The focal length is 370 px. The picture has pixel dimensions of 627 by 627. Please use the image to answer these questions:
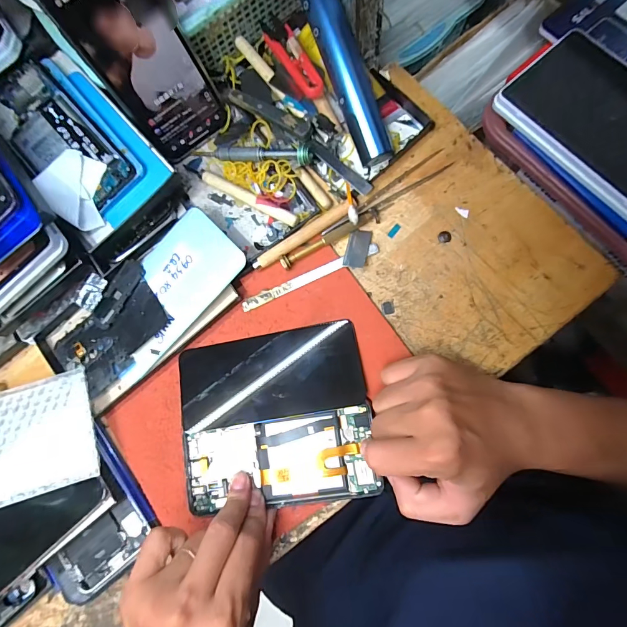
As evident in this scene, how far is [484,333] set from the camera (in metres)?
0.309

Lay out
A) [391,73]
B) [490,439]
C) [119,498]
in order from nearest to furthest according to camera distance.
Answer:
[490,439], [119,498], [391,73]

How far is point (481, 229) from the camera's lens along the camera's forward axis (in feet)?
1.057

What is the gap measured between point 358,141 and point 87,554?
420 mm

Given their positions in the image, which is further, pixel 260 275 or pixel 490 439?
pixel 260 275

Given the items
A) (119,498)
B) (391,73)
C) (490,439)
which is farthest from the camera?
(391,73)

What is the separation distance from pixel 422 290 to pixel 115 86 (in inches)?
11.83

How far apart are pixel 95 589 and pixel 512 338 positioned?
0.401 metres

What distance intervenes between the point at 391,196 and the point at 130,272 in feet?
0.800

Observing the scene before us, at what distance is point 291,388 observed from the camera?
0.709 m

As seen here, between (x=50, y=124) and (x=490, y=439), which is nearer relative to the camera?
(x=490, y=439)

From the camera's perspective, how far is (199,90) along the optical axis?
330 mm

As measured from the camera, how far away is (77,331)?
1.122 ft

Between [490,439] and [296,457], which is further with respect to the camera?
[296,457]

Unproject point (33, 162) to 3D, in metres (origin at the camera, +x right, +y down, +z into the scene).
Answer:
(-0.244, -0.131, 0.323)

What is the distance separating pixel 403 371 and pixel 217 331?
165 millimetres

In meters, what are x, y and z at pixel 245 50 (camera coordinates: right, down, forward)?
(-0.063, -0.244, 0.345)

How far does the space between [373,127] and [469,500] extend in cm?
29.5

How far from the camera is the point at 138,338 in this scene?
331mm

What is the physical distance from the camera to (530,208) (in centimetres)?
31.8

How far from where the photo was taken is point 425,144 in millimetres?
339

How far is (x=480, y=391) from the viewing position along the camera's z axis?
26.6 centimetres

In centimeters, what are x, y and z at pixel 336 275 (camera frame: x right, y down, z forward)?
(2.1, -3.3, 32.8)
